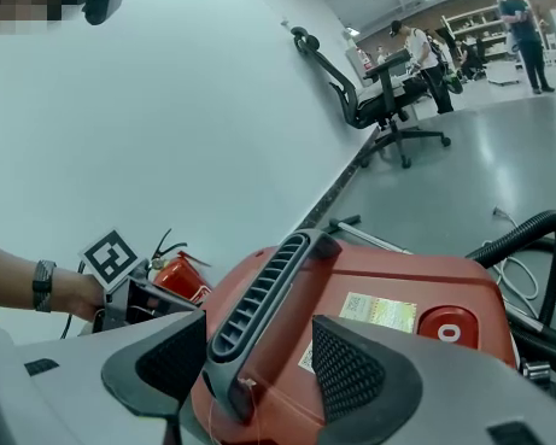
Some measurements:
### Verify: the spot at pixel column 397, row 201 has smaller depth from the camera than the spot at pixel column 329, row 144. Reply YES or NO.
YES

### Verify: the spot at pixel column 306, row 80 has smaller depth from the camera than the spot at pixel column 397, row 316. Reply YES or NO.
NO

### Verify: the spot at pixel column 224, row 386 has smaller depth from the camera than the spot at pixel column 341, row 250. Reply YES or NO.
YES

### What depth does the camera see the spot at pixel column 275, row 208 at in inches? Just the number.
34.4

